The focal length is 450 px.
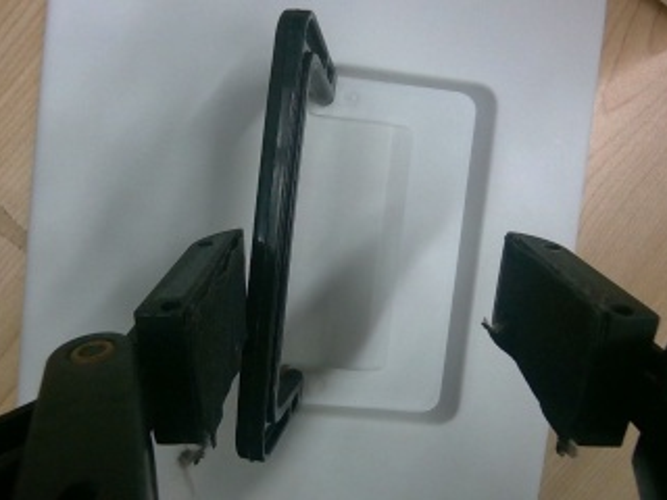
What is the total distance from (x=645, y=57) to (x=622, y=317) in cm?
15.3

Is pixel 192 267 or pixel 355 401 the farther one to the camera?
pixel 355 401

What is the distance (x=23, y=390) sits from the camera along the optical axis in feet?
0.482

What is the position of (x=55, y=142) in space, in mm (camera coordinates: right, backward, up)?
(-91, -146, 35)

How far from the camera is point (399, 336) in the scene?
15.8 centimetres

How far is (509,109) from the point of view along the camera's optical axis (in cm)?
15.4

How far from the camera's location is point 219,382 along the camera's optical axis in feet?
0.263

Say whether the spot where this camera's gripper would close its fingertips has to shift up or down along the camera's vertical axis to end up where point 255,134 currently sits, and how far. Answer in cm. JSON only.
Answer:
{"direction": "up", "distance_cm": 4.5}

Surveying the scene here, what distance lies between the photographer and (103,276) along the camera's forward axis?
0.150 meters

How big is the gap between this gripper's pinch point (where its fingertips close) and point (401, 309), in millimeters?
49

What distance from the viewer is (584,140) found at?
15.5 centimetres

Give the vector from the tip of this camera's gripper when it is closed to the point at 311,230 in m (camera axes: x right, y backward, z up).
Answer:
(-0.017, -0.042, 0.013)

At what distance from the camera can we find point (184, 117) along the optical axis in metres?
0.150

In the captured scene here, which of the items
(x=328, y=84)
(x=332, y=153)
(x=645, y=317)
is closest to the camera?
(x=645, y=317)

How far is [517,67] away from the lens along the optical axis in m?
0.153

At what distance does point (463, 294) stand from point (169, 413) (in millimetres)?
113

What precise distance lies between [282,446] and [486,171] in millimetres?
119

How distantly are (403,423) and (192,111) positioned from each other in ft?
0.423

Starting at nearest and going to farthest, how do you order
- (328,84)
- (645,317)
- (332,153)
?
(645,317)
(328,84)
(332,153)

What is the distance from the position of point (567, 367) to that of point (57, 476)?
0.076 m

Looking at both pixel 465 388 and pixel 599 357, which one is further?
pixel 465 388

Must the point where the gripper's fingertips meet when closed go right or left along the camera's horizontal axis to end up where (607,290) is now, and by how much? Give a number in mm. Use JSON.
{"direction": "right", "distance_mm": 36}

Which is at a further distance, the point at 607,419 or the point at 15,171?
the point at 15,171

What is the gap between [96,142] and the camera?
147 mm

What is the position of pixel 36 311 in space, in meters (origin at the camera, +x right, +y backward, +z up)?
(-0.099, -0.149, -0.021)

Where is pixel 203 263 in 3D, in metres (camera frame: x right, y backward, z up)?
(-0.024, -0.083, -0.003)

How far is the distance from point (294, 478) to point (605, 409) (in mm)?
114
